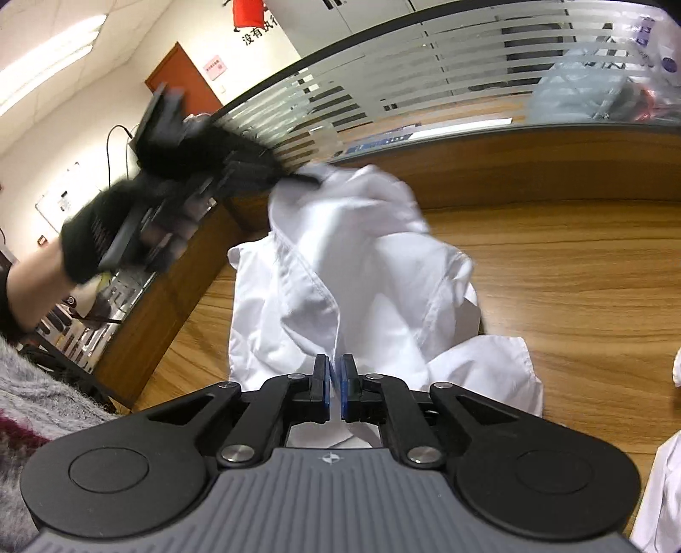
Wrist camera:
### Which one is more in the foreground, the point at (217, 89) or the wooden table @ (575, 276)?
The wooden table @ (575, 276).

### What depth does the camera see the point at (483, 176) at?
Roughly 50.1 centimeters.

### The point at (511, 165) to the wooden table @ (575, 276), how far?
Roughly 22.0 centimeters.

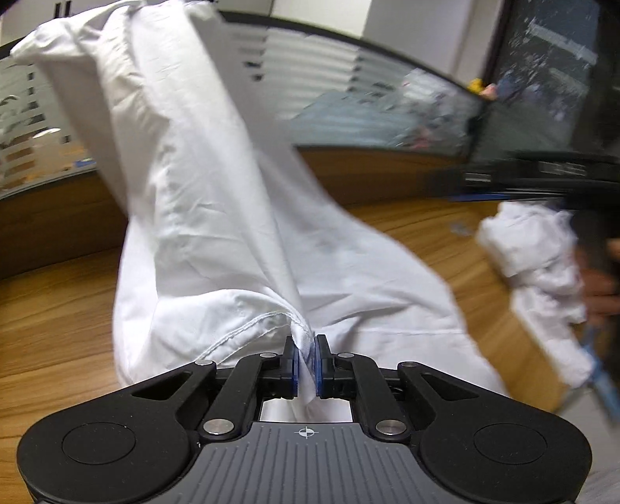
### Which one is more in the foreground, the point at (359, 489) or the point at (286, 372)?
The point at (359, 489).

### What depth does the camera see the point at (116, 402) at?
Roughly 6.3 centimeters.

### The point at (74, 281) to the point at (425, 404), how far?
Roughly 47.4 centimeters.

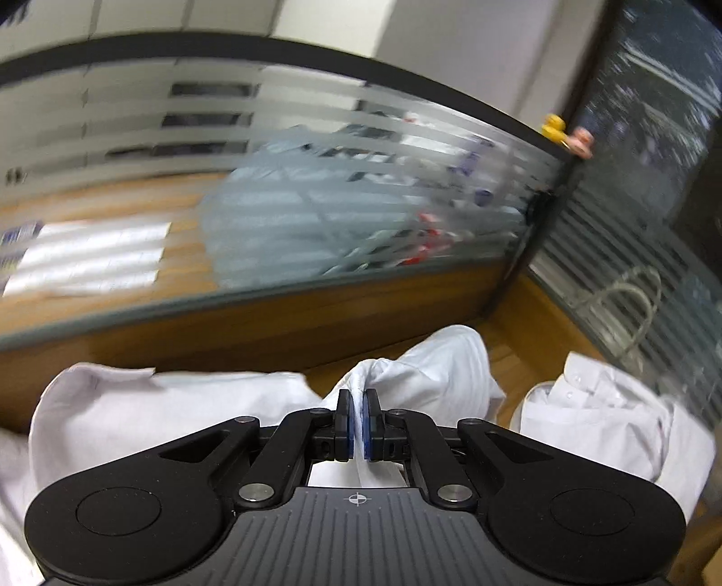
### Which one is more in the foreground, the point at (446, 469) or the desk @ (510, 360)?
The point at (446, 469).

### What depth does the camera see the point at (407, 98) at?
Roughly 24.9 centimeters.

### The point at (431, 238) to the desk @ (510, 360), how far?
Roughly 31.0 centimeters.

